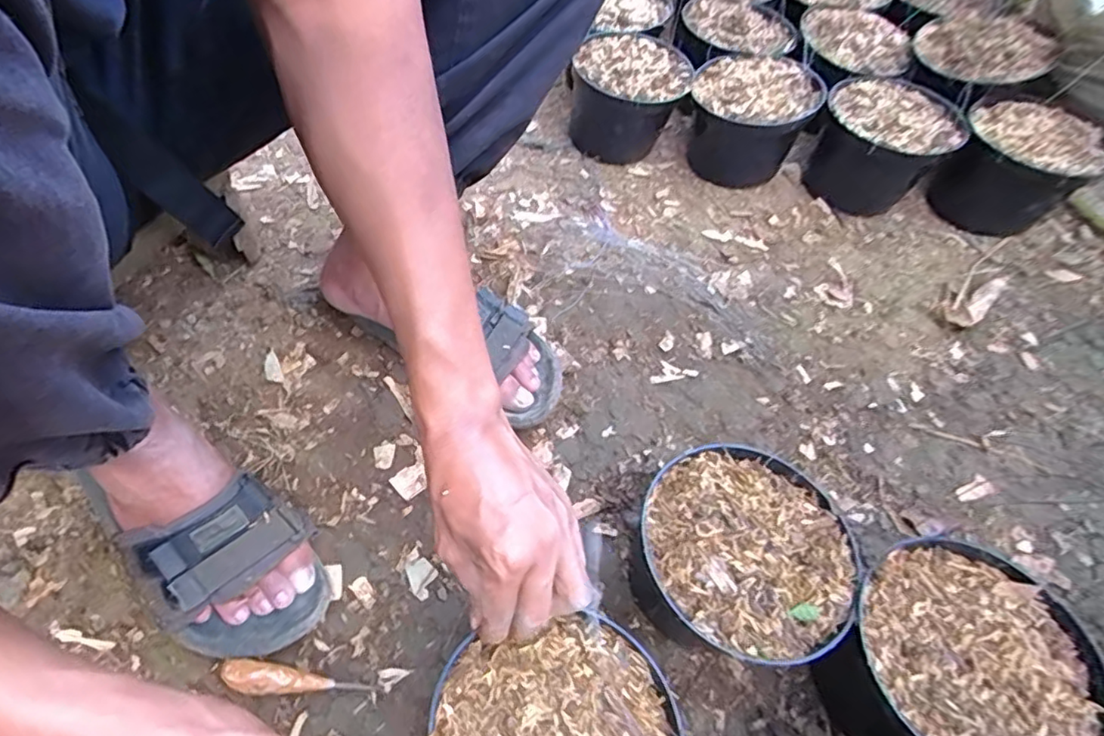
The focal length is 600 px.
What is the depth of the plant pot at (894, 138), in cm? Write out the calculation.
Edges: (818, 140), (967, 140)
Physical span: about 17.8 cm
Apparent span = 967 - 818 = 149 px
Depth = focal length * physical span / apparent span = 600 * 17.8 / 149 = 71.7 cm
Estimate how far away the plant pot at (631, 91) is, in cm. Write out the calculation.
Edges: (629, 32), (629, 164)
Physical span: about 16.8 cm
Apparent span = 164 - 32 = 132 px
Depth = focal length * physical span / apparent span = 600 * 16.8 / 132 = 76.4 cm
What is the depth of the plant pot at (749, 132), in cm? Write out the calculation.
Edges: (689, 96), (826, 96)
Physical span: about 17.1 cm
Apparent span = 826 - 689 = 137 px
Depth = focal length * physical span / apparent span = 600 * 17.1 / 137 = 74.9 cm
